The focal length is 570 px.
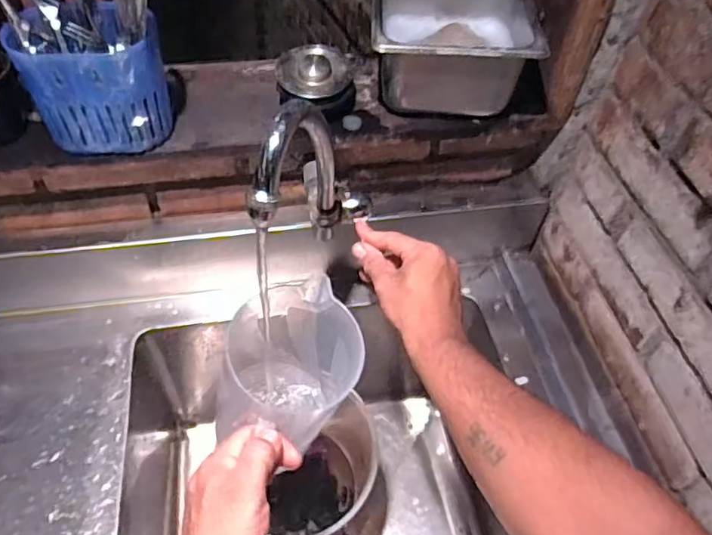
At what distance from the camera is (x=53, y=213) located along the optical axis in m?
0.670

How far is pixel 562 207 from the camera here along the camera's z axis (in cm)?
74.1

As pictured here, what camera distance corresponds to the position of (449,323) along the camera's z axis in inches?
20.55

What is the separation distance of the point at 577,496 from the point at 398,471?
62.5 centimetres

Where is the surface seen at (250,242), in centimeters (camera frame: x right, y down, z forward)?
(-13.7, -3.3, 73.2)

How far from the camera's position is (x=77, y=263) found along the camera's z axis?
2.382 ft

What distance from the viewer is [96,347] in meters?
0.713

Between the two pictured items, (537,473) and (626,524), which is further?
(537,473)

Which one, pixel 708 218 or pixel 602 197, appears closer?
pixel 708 218

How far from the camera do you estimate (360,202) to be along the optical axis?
61.9cm

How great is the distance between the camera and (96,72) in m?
0.498

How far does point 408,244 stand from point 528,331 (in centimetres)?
26.7

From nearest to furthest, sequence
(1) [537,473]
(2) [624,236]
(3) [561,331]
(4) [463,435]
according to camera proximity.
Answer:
(1) [537,473]
(4) [463,435]
(2) [624,236]
(3) [561,331]

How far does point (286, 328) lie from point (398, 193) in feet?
0.872

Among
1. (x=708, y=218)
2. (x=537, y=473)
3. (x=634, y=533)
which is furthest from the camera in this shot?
(x=708, y=218)

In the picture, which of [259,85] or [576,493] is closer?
[576,493]

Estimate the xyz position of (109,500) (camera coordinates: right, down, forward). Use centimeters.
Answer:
(-25.9, 24.3, 60.5)

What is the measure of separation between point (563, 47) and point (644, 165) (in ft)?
0.500

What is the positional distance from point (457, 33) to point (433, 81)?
0.331ft

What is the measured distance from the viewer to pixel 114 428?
0.648 meters

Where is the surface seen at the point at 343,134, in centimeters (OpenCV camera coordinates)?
(-1.4, -14.7, 62.3)

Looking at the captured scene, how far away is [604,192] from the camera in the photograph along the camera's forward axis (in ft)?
2.134

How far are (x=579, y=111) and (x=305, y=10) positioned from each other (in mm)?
1612
